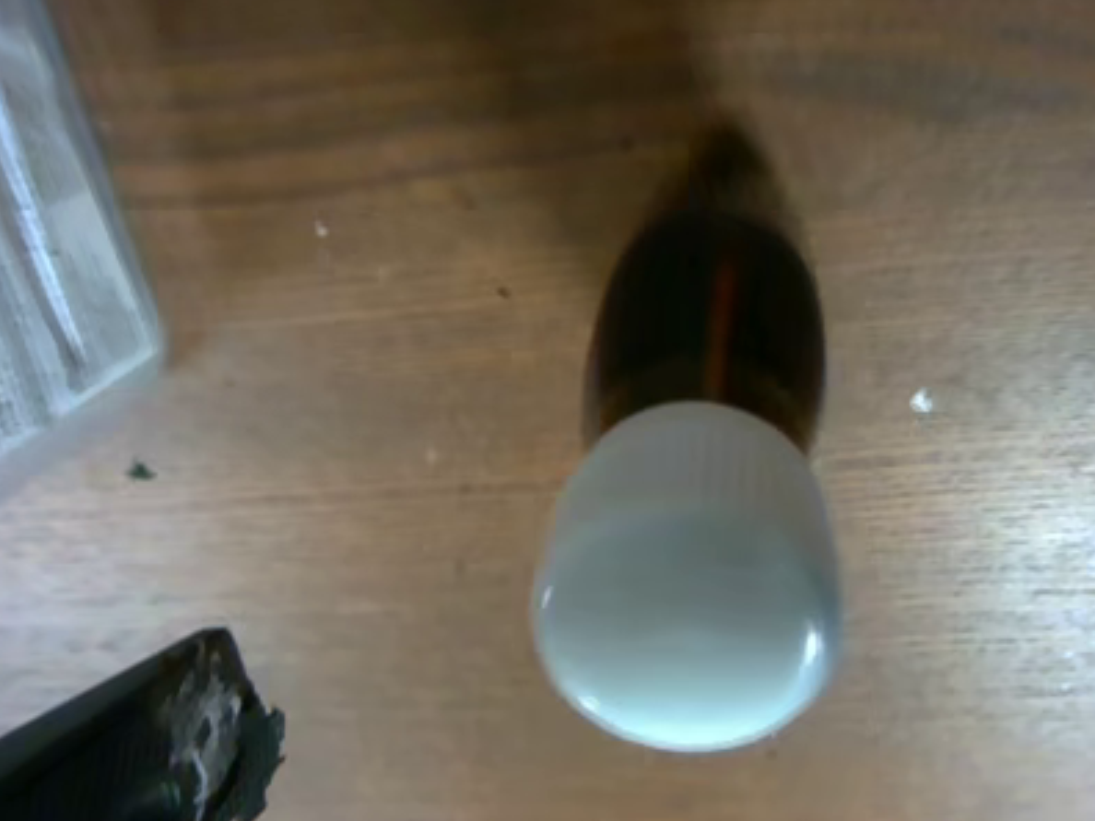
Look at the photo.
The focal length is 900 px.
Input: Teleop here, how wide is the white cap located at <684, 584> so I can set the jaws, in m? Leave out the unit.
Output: 0.028
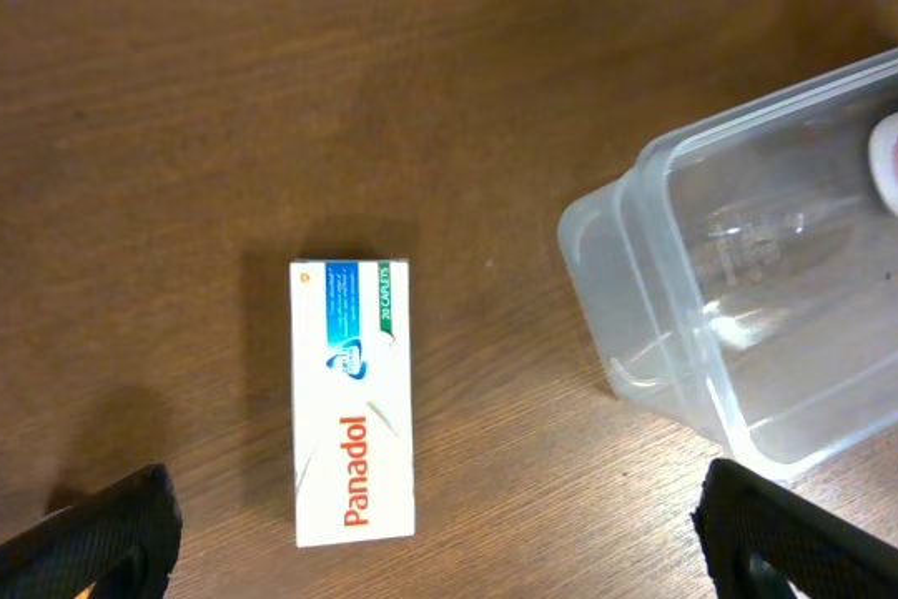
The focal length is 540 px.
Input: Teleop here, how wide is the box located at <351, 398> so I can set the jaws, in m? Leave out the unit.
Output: 0.050
